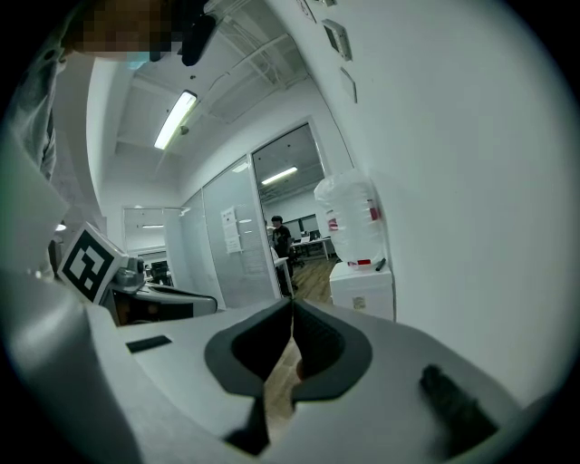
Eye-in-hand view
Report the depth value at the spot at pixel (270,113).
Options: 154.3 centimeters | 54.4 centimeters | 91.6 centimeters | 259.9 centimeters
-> 154.3 centimeters
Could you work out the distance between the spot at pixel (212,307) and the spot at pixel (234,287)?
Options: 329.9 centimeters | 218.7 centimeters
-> 218.7 centimeters
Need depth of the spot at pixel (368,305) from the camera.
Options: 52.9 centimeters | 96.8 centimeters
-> 52.9 centimeters
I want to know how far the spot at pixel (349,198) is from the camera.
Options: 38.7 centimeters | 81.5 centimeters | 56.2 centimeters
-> 56.2 centimeters
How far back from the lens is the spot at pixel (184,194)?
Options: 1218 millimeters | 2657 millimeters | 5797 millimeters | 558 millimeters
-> 2657 millimeters
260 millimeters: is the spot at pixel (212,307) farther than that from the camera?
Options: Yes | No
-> No
